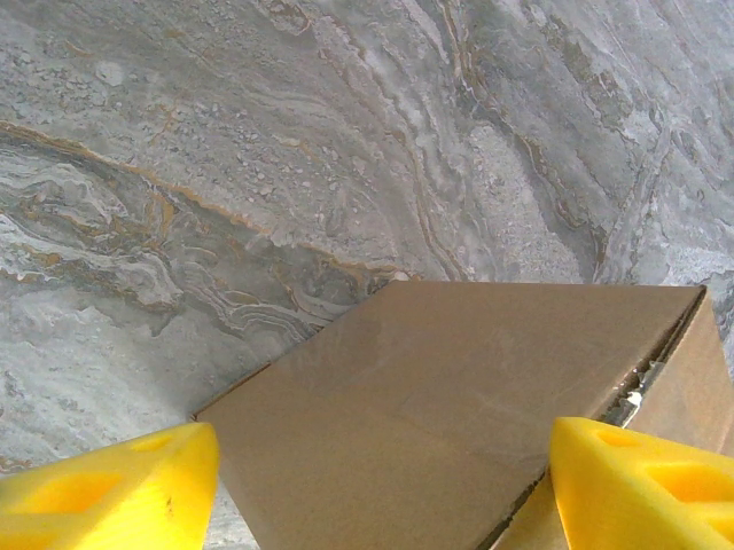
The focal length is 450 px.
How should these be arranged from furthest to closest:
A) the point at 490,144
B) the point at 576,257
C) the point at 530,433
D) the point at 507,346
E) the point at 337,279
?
the point at 576,257, the point at 490,144, the point at 337,279, the point at 507,346, the point at 530,433

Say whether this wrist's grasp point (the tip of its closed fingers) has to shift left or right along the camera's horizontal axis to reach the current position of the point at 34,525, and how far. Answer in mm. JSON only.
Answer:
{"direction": "left", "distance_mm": 45}

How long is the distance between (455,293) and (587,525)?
12.5 cm

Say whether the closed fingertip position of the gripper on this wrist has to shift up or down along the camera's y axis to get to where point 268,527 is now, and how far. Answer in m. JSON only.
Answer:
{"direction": "down", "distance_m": 0.025}

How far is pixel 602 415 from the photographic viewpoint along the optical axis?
0.100 meters

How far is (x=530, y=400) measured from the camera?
112 millimetres

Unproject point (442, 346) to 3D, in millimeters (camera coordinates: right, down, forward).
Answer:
(24, 25, 158)

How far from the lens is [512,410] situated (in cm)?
11.1

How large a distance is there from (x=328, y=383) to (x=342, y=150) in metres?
0.136

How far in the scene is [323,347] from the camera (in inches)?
8.46

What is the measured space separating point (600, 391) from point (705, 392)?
0.045 metres

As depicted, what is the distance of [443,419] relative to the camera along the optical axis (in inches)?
4.69

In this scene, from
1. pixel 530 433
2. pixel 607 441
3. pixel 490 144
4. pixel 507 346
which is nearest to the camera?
pixel 607 441

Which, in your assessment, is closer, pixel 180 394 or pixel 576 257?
pixel 180 394

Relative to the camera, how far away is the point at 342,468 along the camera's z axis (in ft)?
0.388

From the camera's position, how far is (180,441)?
0.080 m

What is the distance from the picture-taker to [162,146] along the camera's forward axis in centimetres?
20.5

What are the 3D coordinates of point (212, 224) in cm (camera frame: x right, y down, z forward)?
(-7.7, -2.5, 21.7)

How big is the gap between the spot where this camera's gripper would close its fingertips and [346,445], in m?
0.038

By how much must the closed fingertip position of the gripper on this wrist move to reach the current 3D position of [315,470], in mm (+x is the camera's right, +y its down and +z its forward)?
(-17, 18, 29)

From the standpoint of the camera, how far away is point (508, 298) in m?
0.166

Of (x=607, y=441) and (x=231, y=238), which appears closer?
(x=607, y=441)

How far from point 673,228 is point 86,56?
47.8 cm

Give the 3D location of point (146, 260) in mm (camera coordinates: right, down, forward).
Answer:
(-102, -7, 202)

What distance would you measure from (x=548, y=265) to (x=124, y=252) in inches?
11.03

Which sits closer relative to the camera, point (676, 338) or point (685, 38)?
point (676, 338)

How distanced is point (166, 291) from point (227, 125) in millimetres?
85
